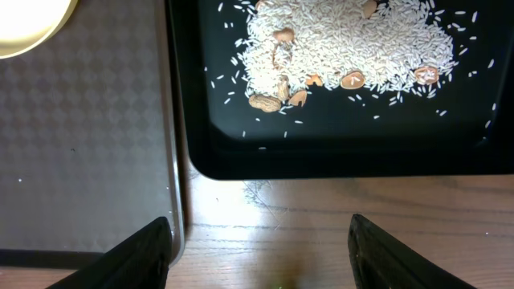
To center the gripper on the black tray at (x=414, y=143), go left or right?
It's right for the black tray at (x=414, y=143).
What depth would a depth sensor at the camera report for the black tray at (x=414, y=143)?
233 mm from the camera.
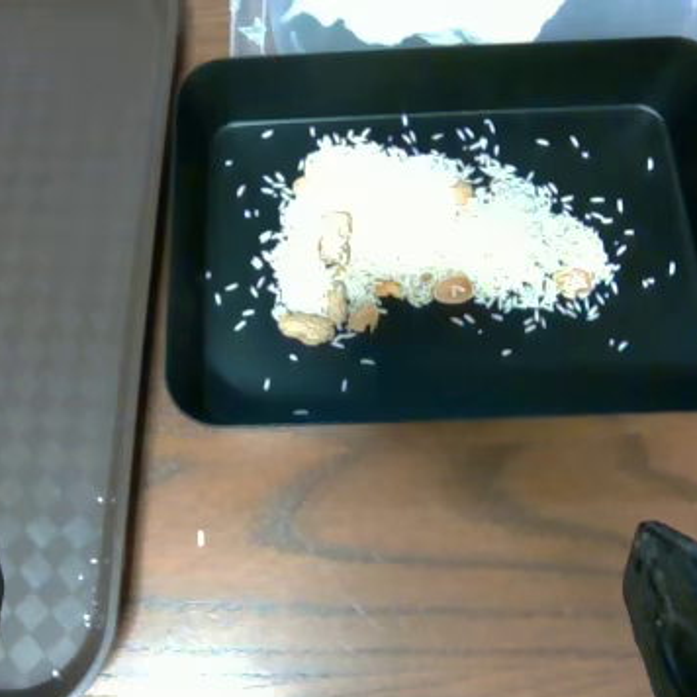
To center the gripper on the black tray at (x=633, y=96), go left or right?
It's right for the black tray at (x=633, y=96).
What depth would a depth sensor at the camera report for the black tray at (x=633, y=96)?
336 mm from the camera.
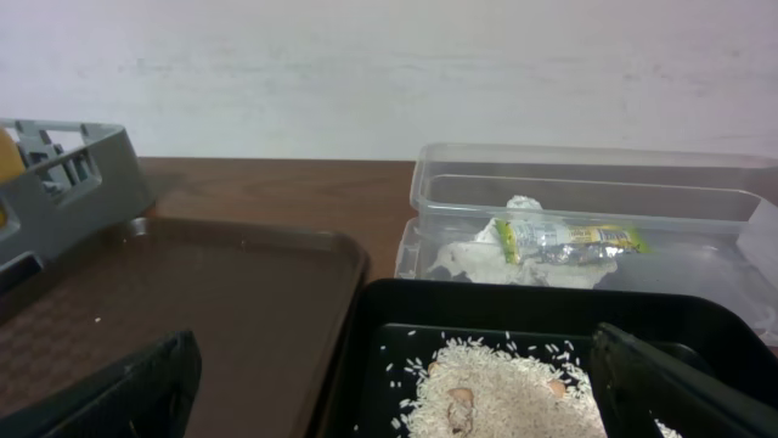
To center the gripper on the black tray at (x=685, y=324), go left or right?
It's right for the black tray at (x=685, y=324).
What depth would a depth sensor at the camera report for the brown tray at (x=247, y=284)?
369 mm from the camera.
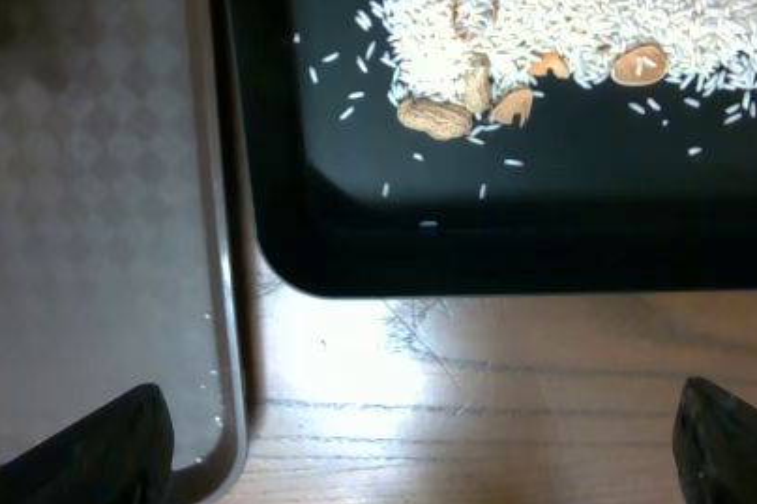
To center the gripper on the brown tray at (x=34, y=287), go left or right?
It's left for the brown tray.
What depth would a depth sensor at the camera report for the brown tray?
259 mm from the camera.
